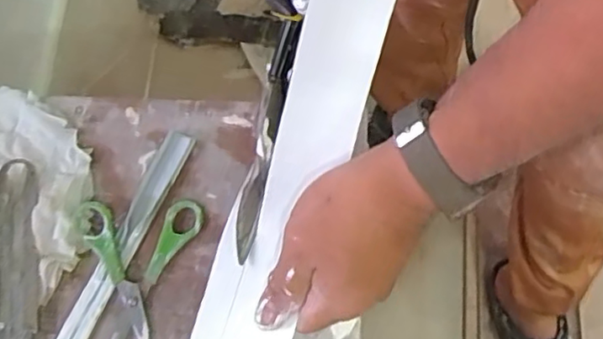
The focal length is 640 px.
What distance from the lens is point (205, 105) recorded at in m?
0.53

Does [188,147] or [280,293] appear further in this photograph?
[188,147]

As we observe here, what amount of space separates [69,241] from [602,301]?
0.80 metres

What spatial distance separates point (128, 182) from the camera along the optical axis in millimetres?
510

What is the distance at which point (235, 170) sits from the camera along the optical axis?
0.51 meters

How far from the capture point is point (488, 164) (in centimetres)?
27.3

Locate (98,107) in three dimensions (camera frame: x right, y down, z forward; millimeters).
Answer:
(-161, -51, 531)

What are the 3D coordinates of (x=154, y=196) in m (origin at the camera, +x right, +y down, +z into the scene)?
(-0.110, 0.019, 0.502)

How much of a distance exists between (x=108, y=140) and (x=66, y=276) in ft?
0.35

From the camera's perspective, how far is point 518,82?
0.26 meters

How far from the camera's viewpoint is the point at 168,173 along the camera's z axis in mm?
508

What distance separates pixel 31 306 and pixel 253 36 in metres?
0.80

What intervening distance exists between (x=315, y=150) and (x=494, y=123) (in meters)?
0.11

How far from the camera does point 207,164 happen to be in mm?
509

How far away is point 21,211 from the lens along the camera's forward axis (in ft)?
1.59

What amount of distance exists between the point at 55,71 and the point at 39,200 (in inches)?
32.72

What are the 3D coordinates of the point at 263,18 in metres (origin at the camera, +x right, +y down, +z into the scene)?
(-0.067, -0.277, 1.171)

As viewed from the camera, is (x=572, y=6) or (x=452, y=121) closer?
(x=572, y=6)

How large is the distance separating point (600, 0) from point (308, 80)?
14.6cm

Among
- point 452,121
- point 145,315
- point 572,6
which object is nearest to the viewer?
point 572,6

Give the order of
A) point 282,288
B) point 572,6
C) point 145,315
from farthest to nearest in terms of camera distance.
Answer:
point 145,315 → point 282,288 → point 572,6

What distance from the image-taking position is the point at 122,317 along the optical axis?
47.6 cm

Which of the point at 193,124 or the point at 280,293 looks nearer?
the point at 280,293
